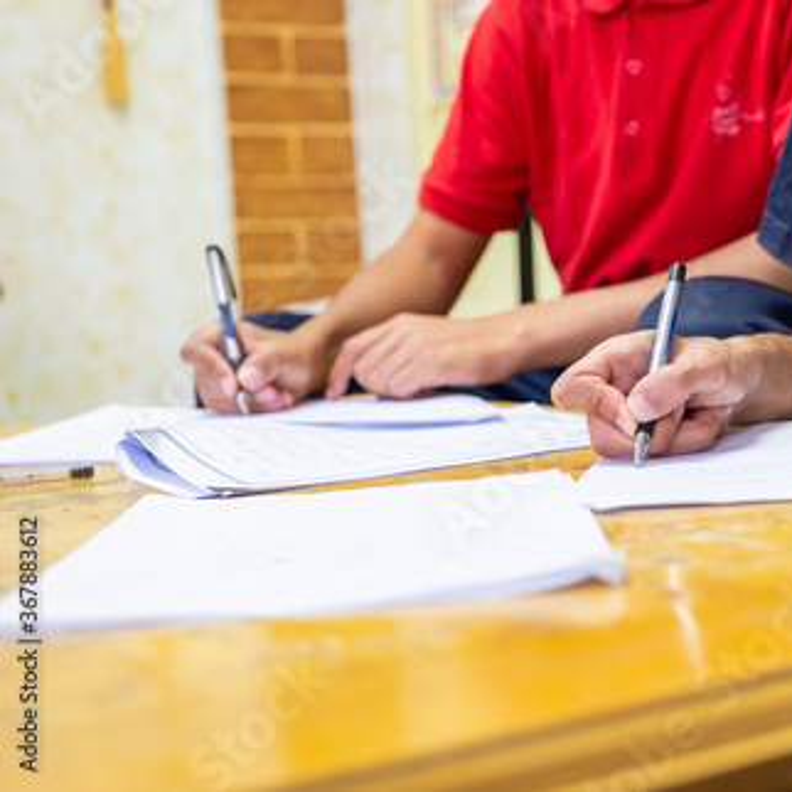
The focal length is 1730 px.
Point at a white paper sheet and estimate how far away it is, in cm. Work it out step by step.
Pixel: (328, 451)
Opposite edges: (116, 461), (584, 436)
Apparent size = √((584 - 116)² + (461 - 436)²) = 469 px
Actual size ≈ 31.6 cm
Depth = focal length × actual size / apparent size = 1730 × 31.6 / 469 = 116.6 cm
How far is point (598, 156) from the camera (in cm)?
176.5
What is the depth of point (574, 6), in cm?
174.1
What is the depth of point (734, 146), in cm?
168.5
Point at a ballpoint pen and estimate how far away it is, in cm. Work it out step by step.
Pixel: (662, 348)
Opposite edges: (638, 466), (677, 264)
Apparent size = √((677 - 638)² + (466 - 264)²) = 206 px
Actual size ≈ 13.3 cm
Depth = focal length × actual size / apparent size = 1730 × 13.3 / 206 = 111.7 cm
